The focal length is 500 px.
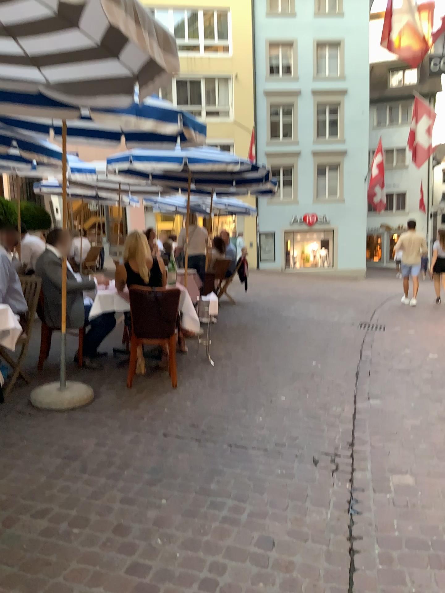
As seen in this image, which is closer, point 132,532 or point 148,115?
point 132,532

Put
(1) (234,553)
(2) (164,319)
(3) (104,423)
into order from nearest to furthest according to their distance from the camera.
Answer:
(1) (234,553)
(3) (104,423)
(2) (164,319)

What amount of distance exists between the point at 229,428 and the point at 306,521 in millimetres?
1028

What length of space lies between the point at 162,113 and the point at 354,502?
2.34 meters

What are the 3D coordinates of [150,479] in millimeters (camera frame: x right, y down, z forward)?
(-367, 983, 2566)

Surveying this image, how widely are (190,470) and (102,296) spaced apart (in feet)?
7.19

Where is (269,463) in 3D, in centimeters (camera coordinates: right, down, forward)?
(26, 97, 276)

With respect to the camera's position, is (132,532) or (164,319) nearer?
(132,532)

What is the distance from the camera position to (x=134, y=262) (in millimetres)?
4152

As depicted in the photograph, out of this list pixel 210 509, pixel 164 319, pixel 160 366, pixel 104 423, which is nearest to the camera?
pixel 210 509

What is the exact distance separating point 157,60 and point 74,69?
745mm

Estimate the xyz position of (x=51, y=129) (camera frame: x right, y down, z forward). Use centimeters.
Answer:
(-143, -134, 414)

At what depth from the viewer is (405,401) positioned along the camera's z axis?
12.1 ft

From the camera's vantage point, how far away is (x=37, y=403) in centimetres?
343

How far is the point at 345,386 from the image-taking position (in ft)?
13.2

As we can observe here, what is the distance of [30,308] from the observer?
4.17 metres

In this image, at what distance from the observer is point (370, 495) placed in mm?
2455

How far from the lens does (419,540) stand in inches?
83.0

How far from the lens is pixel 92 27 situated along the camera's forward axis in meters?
2.15

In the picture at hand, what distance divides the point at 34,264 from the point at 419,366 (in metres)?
3.48

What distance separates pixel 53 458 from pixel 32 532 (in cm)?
67

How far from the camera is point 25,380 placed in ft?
13.2

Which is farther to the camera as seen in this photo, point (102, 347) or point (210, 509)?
point (102, 347)
